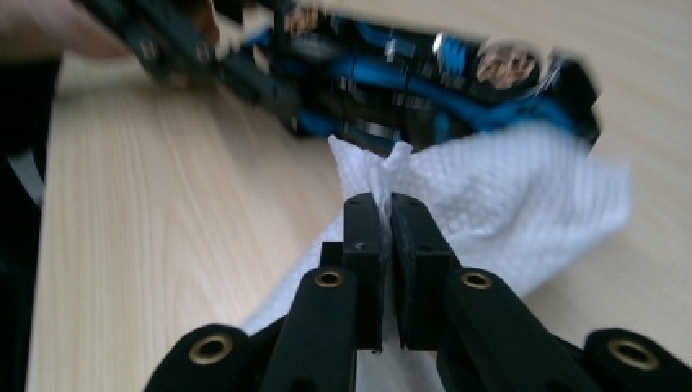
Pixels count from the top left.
The crumpled white paper towel at (505, 188) lies at roughly 96 millimetres from the camera.
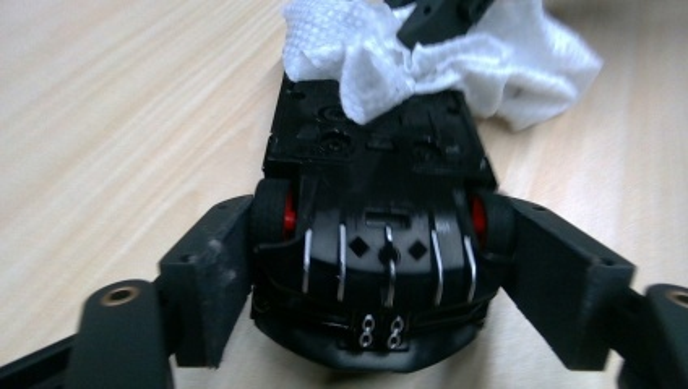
The black toy car at (374, 243) lies at roughly 74 millimetres from the camera.
